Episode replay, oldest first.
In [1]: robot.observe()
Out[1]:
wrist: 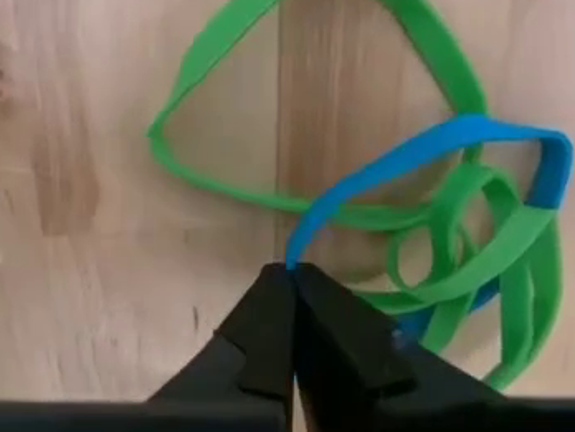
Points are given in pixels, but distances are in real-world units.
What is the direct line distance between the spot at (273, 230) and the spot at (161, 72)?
roughly 39 mm
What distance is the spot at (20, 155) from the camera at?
roughly 95 mm
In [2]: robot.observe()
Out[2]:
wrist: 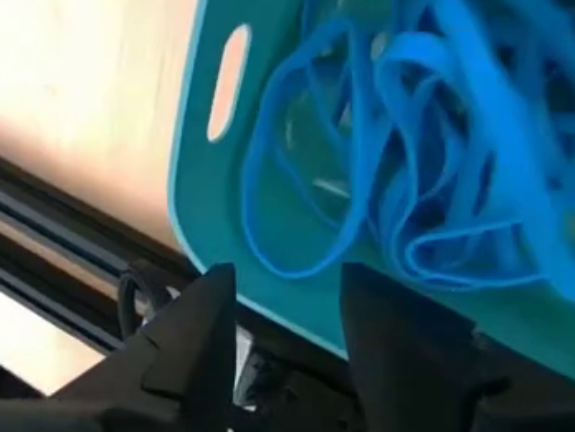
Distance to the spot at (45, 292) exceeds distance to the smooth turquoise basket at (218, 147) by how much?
roughly 117 mm
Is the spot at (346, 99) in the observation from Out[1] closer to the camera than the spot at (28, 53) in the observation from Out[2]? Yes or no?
yes
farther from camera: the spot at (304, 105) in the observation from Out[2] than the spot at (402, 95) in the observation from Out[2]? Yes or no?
yes
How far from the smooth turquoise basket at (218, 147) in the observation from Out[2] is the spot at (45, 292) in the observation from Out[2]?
roughly 169 mm
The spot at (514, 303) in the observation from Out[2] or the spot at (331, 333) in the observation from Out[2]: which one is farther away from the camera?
the spot at (514, 303) in the observation from Out[2]
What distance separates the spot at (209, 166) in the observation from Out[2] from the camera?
roughly 151 mm
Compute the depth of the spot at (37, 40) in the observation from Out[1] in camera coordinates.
roughly 89 mm
